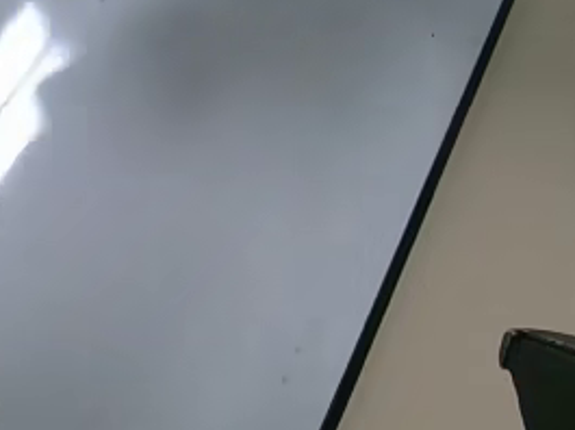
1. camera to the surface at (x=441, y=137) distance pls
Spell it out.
eleven inches
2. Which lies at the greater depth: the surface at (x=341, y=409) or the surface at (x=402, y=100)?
the surface at (x=402, y=100)
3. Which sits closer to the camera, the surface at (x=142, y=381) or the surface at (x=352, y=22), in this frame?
the surface at (x=142, y=381)
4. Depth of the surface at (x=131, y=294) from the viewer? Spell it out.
eight inches
